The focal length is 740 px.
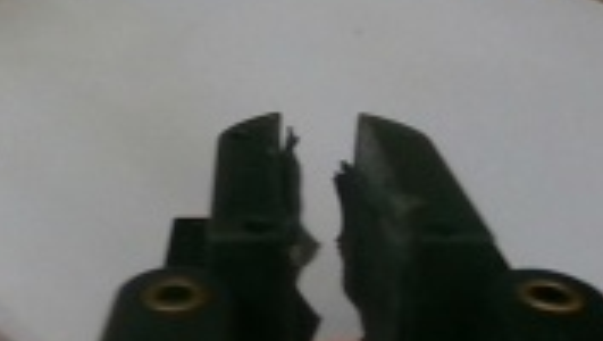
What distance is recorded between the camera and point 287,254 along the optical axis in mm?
79

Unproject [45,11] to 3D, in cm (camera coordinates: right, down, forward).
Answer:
(-9.1, -5.6, 25.4)

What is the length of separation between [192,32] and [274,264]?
190 millimetres

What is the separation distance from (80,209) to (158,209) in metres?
0.02

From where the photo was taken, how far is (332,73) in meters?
0.25

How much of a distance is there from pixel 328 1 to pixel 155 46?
2.62 inches

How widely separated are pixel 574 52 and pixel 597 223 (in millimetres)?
71

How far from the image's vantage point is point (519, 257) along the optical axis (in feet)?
0.72

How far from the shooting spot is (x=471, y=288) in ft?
0.26

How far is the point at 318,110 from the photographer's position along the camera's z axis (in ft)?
0.79

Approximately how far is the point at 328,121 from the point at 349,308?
6.4cm

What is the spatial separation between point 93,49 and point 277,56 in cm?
6.3

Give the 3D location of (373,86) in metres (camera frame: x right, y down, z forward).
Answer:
(0.023, -0.028, 0.250)

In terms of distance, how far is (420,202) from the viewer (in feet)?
0.28

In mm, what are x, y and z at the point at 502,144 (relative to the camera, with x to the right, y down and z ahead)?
(63, -8, 242)

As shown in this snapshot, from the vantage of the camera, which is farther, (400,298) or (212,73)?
(212,73)

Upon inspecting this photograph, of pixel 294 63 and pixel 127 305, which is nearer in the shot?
pixel 127 305

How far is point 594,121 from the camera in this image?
9.88 inches

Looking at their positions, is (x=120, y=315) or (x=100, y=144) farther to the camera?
(x=100, y=144)

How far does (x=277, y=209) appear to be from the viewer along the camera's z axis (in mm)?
84

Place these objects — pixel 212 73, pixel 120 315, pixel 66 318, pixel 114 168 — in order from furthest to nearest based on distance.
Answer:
pixel 212 73, pixel 114 168, pixel 66 318, pixel 120 315

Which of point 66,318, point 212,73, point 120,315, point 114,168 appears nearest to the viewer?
point 120,315

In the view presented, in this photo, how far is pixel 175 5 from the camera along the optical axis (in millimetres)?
263
